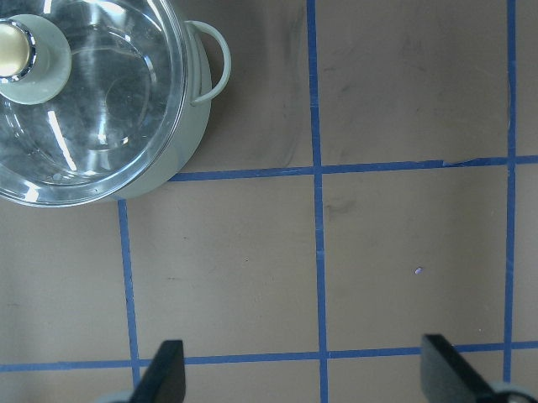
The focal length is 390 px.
What lateral and vertical jog brings the TCP onto the line toward the lid @ [93, 101]?
A) 174 millimetres right, 131 millimetres down
B) 174 millimetres left, 131 millimetres up
C) 174 millimetres right, 131 millimetres up
D) 174 millimetres left, 131 millimetres down
B)
Looking down the gripper's axis, how far ahead of the tips is the lid @ [93, 101]?
A) 206 millimetres
B) 378 millimetres
A)
